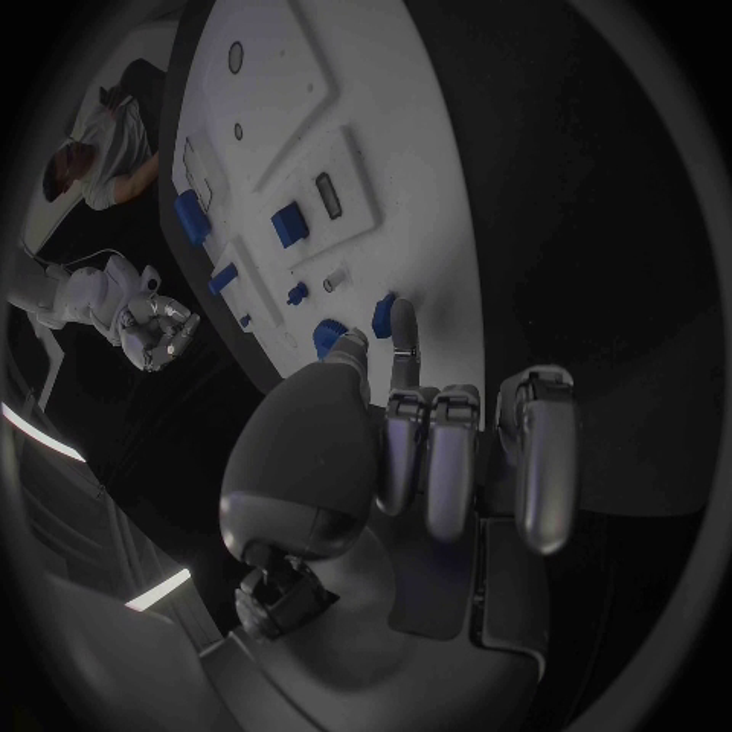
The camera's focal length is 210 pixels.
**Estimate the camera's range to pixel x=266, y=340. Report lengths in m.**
Somewhere near 0.338 meters.

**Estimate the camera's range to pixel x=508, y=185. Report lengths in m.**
Somewhere near 0.071 meters.

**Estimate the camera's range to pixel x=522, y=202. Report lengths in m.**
Somewhere near 0.071 meters.

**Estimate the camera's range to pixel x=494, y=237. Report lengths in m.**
Somewhere near 0.090 meters.

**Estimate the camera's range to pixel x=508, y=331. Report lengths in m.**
Somewhere near 0.115 meters.

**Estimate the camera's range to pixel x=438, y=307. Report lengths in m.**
Somewhere near 0.129 meters.

